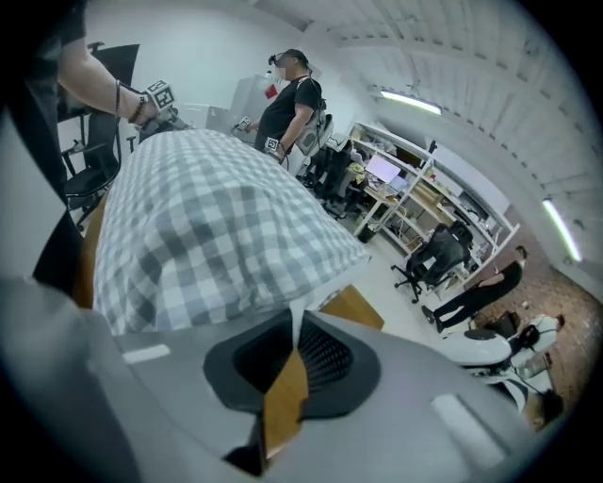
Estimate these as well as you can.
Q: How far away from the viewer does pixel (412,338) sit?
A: 97.4cm
